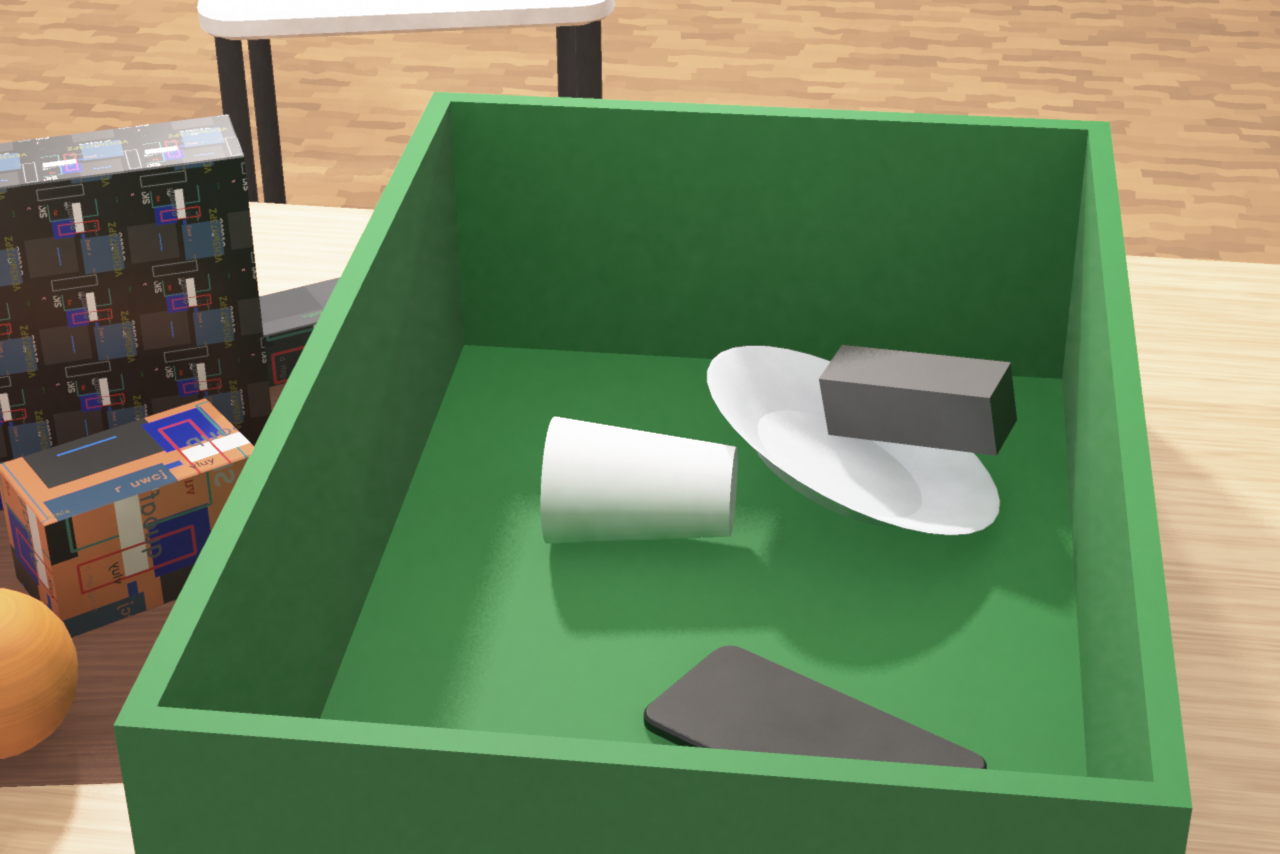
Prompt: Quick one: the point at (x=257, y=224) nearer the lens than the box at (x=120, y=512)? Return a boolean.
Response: False

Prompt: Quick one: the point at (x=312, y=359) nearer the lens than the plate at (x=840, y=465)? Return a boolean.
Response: True

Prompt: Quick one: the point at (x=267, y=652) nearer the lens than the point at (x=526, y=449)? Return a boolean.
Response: True

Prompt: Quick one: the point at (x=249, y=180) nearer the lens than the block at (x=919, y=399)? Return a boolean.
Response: False

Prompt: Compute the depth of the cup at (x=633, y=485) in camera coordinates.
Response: 121 cm.

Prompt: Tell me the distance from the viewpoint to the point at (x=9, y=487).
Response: About 118 cm.

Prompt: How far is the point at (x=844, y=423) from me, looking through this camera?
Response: Roughly 129 cm from the viewpoint.

